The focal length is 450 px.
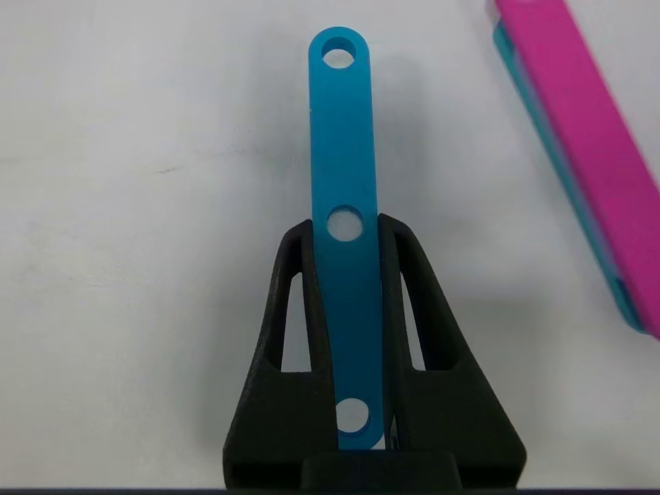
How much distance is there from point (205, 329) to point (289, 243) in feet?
0.142

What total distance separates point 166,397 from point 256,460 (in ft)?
0.252

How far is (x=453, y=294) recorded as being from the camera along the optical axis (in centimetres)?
14.3

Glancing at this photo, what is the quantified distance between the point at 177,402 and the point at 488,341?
0.099 meters

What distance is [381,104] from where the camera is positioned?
0.155 meters

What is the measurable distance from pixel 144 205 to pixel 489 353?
12.2cm

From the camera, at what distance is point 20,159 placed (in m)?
0.151

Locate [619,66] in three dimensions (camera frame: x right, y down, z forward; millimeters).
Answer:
(99, -62, 158)

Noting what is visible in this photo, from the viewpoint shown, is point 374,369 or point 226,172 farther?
point 226,172

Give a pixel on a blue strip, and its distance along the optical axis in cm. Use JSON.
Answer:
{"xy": [342, 172], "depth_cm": 12.8}

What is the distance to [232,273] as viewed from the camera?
144 mm

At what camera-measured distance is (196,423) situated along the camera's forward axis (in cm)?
13.5

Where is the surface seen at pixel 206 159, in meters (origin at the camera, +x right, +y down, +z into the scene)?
(-0.042, -0.030, 0.151)

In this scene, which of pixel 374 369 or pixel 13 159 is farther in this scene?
pixel 13 159

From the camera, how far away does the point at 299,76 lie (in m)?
0.157

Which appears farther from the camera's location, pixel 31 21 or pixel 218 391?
pixel 31 21

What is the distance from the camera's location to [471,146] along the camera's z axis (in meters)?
0.153

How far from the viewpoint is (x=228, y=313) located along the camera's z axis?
5.58 inches
